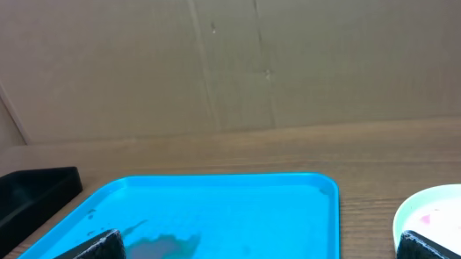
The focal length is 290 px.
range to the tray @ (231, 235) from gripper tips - 11 in
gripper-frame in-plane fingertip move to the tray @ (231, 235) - 1 in to the left and 7 in down
